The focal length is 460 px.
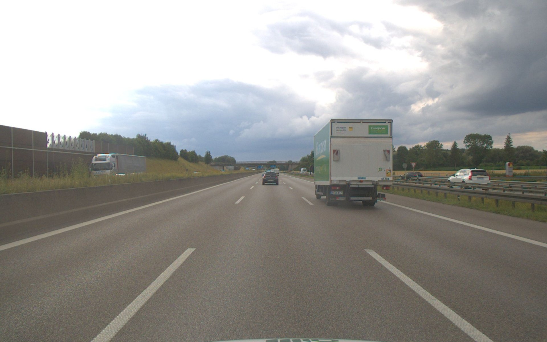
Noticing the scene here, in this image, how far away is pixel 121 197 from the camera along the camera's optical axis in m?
18.3

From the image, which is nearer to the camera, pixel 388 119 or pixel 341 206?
pixel 388 119

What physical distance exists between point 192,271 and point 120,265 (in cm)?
129

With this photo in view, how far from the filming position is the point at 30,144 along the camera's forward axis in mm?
61380

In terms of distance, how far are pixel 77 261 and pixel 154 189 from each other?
16294 mm

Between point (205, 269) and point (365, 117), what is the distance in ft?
38.4

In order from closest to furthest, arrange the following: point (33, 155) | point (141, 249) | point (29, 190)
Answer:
point (141, 249)
point (29, 190)
point (33, 155)

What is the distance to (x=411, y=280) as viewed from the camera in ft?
21.2

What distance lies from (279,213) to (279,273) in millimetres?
9564

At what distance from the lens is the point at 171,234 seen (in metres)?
11.0

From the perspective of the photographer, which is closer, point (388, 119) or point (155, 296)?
point (155, 296)

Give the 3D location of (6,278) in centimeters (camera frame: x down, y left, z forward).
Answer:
(148, 383, 648)

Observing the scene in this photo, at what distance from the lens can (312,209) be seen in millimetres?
18306

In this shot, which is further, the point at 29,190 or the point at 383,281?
the point at 29,190

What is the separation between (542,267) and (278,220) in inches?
316

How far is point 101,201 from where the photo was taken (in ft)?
53.0

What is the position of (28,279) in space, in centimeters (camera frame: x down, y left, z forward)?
(148, 348, 641)

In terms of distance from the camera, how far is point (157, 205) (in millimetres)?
19494

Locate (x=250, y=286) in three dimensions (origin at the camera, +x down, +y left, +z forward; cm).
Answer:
(149, 37, 607)

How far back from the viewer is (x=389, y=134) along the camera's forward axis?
1742cm

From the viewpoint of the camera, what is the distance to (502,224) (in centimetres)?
1342

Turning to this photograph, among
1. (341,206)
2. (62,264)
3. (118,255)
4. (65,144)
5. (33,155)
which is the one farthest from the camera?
(65,144)

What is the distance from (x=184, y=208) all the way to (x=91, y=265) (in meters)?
10.8
